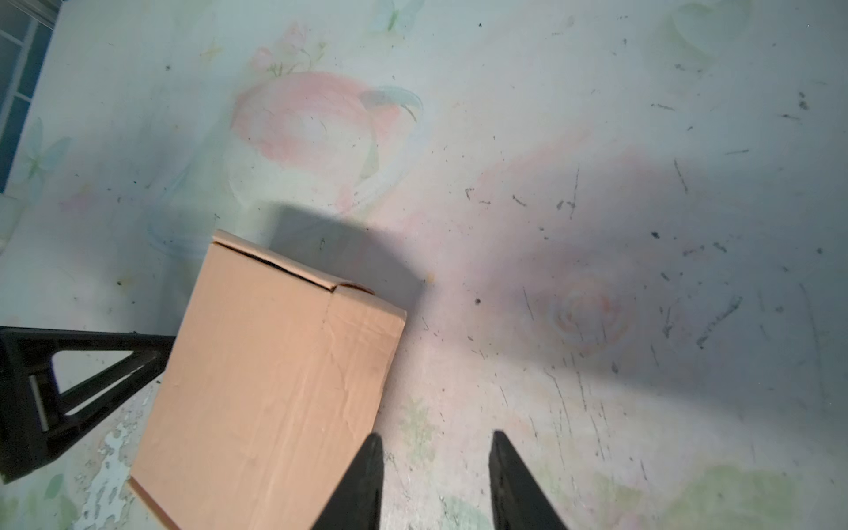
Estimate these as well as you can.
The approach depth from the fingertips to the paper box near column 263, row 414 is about forty-nine millimetres.
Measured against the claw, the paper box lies left.
